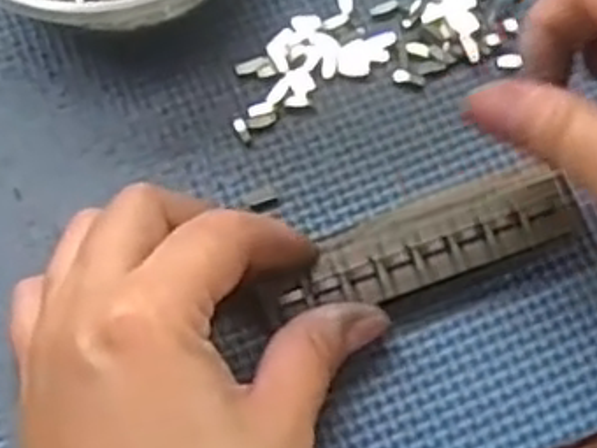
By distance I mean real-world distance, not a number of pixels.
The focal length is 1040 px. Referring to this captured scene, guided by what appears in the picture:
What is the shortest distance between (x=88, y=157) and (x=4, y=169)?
28 millimetres

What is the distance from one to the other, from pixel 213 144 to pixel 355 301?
0.07 metres

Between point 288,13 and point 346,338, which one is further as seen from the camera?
point 288,13

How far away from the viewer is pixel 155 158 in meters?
0.34

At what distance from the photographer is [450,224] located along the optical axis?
312 mm

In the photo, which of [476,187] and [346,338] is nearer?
[346,338]

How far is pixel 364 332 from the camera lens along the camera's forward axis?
299 mm

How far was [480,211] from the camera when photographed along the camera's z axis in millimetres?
313

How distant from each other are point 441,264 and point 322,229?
0.04m

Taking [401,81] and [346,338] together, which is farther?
[401,81]

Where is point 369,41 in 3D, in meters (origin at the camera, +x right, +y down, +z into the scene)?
(0.024, -0.061, 0.344)

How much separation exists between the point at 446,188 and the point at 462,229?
2.2cm

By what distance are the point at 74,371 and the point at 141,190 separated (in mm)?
60

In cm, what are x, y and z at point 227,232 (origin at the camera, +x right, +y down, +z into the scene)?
(-1.9, 0.2, 27.4)

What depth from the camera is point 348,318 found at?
0.974 feet

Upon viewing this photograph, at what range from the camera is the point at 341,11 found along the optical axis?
1.149ft

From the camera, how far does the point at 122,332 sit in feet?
0.81

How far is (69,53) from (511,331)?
0.17 metres

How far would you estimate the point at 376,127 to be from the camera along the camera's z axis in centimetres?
33.7

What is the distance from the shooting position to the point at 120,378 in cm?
24.5

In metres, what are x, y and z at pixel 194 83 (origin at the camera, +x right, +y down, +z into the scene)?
(-0.035, -0.047, 0.344)
